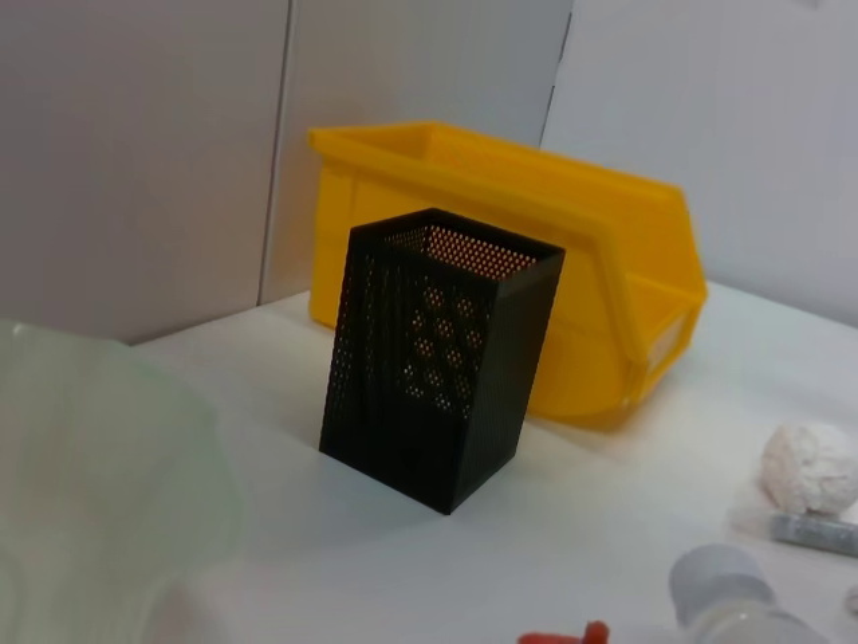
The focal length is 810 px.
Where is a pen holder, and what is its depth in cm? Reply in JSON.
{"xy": [436, 357], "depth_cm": 33.2}
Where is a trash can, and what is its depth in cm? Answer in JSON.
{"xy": [589, 295], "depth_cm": 40.7}
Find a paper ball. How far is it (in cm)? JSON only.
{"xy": [810, 466], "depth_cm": 38.6}
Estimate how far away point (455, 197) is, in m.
0.427
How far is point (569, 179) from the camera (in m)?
0.526
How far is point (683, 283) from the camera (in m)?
0.506
